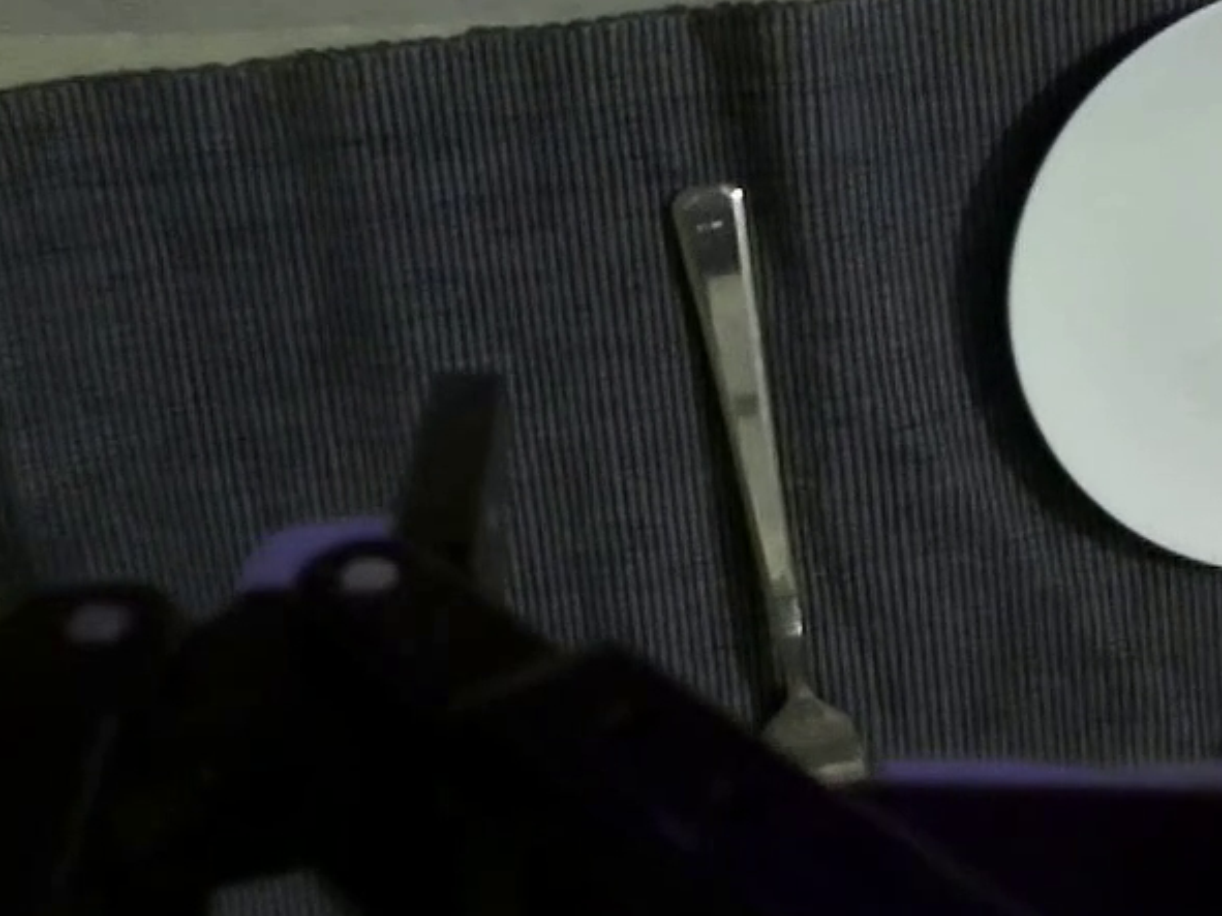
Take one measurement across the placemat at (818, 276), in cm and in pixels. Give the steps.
Physical span ~ 18.3 cm
Edges: (785, 3), (876, 751)
Span in pixels = sqrt((876 - 785)**2 + (751 - 3)**2) = 754 px
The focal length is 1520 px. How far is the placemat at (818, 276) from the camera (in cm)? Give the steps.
Distance = focal length * physical span / span in pixels = 1520 * 18.3 / 754 = 36.9 cm
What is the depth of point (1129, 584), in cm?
36.9
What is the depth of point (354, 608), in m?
0.111
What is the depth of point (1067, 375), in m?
0.350
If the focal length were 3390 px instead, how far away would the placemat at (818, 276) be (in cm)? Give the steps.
Distance = focal length * physical span / span in pixels = 3390 * 18.3 / 754 = 82.3 cm
